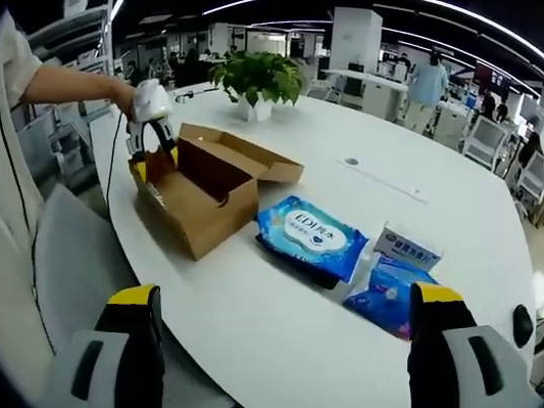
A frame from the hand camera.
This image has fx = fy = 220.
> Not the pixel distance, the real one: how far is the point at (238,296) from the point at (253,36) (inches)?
265.6
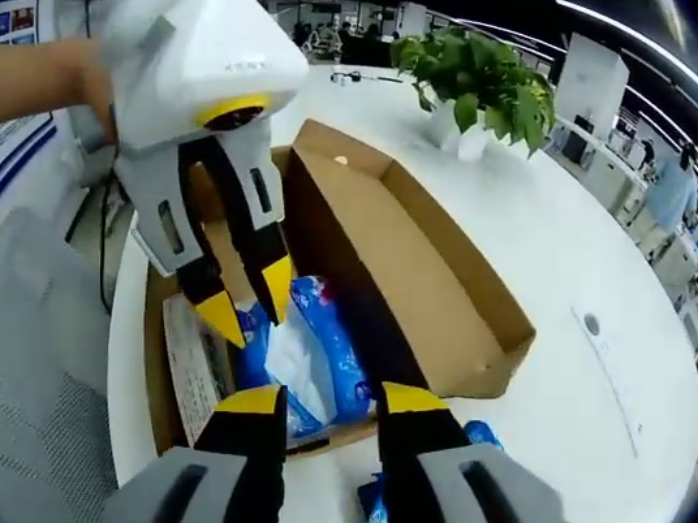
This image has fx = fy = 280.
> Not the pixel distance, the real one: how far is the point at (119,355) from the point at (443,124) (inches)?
26.3
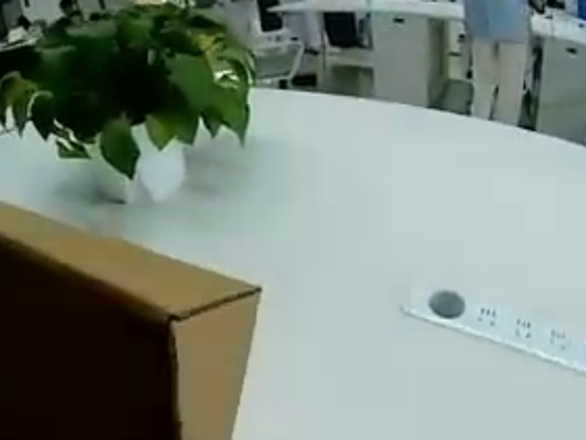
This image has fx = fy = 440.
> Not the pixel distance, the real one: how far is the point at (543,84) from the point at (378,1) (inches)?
57.5
